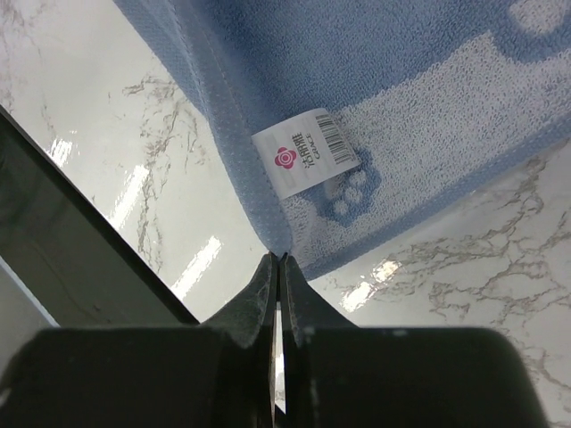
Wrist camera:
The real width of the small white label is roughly 0.038m.
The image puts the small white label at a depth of 0.156m.
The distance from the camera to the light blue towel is 0.146m.
